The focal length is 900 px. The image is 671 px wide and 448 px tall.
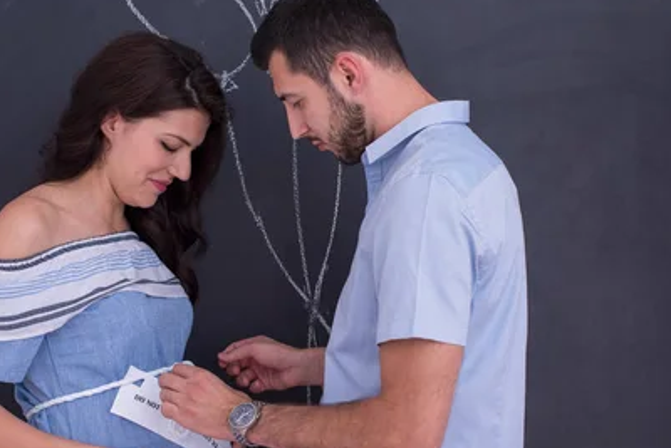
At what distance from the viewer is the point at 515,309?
4.00 ft

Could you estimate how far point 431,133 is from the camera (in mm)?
1199

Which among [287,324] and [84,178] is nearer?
[84,178]

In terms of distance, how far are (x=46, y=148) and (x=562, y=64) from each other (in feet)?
3.16

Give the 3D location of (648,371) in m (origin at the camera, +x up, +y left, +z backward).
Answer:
(-0.28, -0.59, -1.70)

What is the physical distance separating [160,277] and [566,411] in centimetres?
81

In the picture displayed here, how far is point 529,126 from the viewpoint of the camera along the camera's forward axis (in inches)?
67.5

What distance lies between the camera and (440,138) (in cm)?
119

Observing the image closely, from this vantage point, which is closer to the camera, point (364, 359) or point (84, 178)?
point (364, 359)

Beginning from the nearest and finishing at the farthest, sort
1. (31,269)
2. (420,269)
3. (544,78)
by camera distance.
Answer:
(420,269)
(31,269)
(544,78)

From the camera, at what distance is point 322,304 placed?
1764 mm

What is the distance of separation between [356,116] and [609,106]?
2.19 ft

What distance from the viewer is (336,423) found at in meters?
1.14

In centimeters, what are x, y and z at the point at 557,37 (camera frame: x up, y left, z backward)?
(35, -42, -171)

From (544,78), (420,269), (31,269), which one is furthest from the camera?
(544,78)

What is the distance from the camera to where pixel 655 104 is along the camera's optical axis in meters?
1.69

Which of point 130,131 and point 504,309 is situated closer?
point 504,309

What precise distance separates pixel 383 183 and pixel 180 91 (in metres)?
0.40

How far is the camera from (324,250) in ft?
5.77

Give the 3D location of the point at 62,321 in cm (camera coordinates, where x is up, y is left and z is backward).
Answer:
(-14, 40, -133)

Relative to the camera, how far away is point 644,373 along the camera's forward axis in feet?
5.57

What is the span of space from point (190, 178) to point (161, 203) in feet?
0.23

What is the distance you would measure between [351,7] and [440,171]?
28 cm
